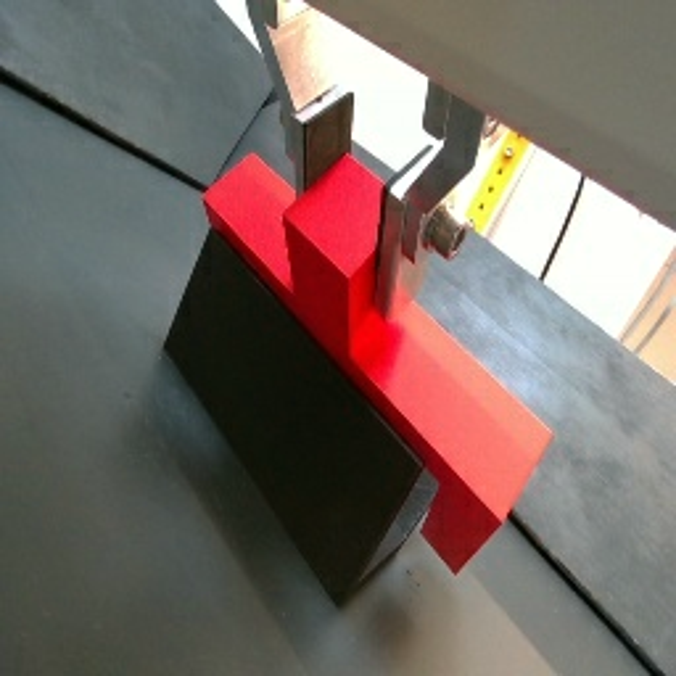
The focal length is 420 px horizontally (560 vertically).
Work out how far the dark fixture at x=265, y=450 is from the camera's viewpoint. (in millimeters) Tell me briefly.

About 162 mm.

What's the z-distance of the surface at x=656, y=373 from the camera, in millimeters? Answer in a sentence.

I'd say 387 mm.

Depth check: which is nearer the camera, the surface at x=481, y=207 or the surface at x=466, y=125? Tell me briefly.

The surface at x=466, y=125, by the look of it.

Any idea how far the surface at x=656, y=373 is from the dark fixture at x=265, y=450, in millimeters? Tell me briefly.

~403 mm

Report the point-to-point distance between the surface at x=431, y=275 and the surface at x=466, y=125. (in millimeters) Tell me briefly.

About 361 mm, straight-line.

I need to know if the surface at x=431, y=275 is closer than 860 mm to the camera.

Yes.

Estimate the camera's range to the surface at x=307, y=569. (in millimeters) Tell me briefly.

147 mm or so.

